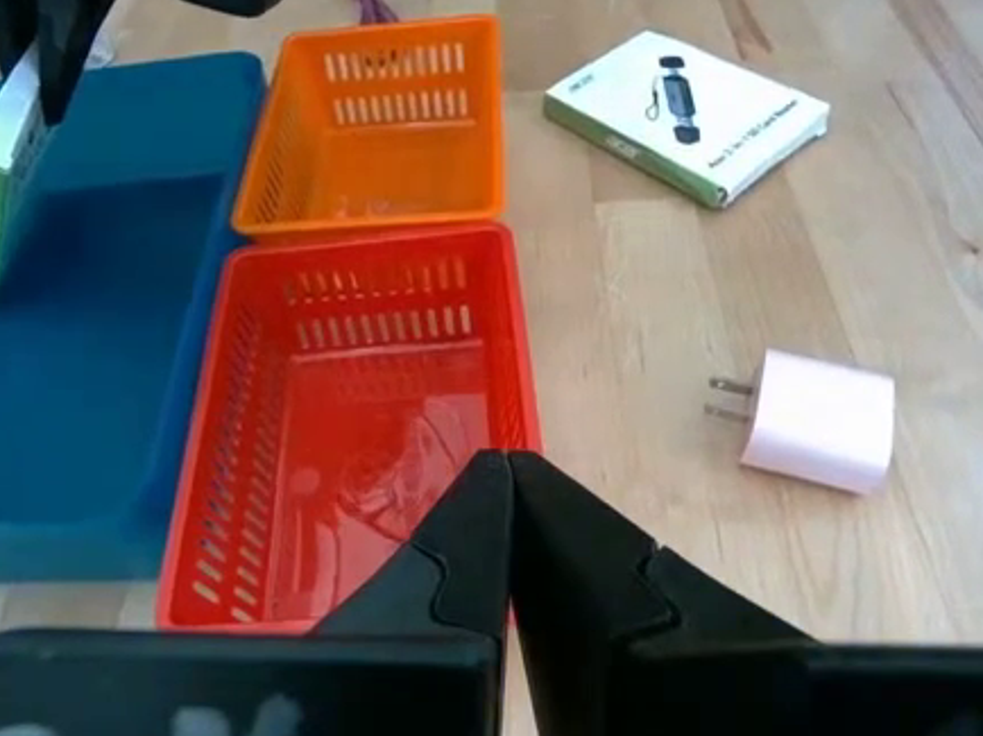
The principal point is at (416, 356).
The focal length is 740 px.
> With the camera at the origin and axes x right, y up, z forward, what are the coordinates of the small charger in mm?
(136, -21, 247)
